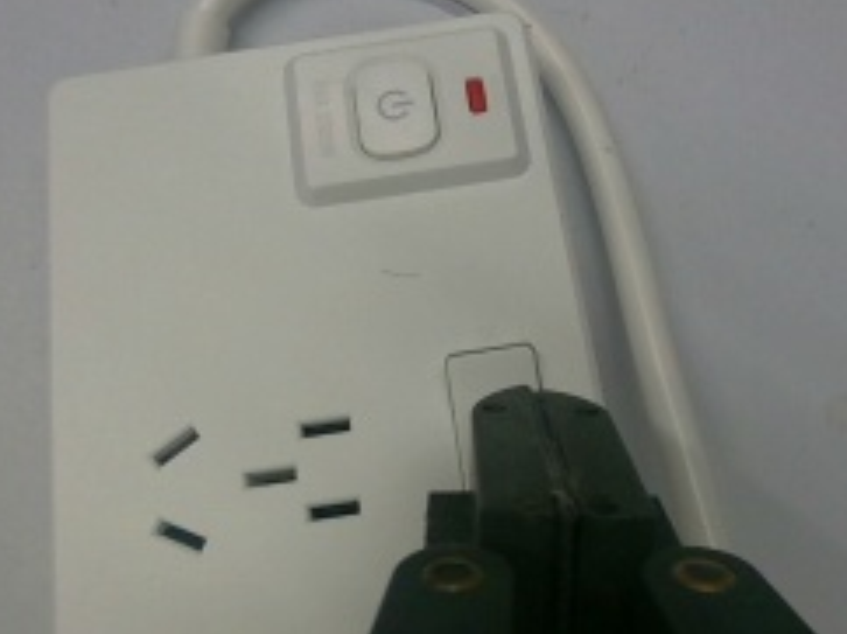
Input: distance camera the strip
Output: Estimated at 12cm.
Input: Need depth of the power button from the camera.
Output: Approximately 12cm.
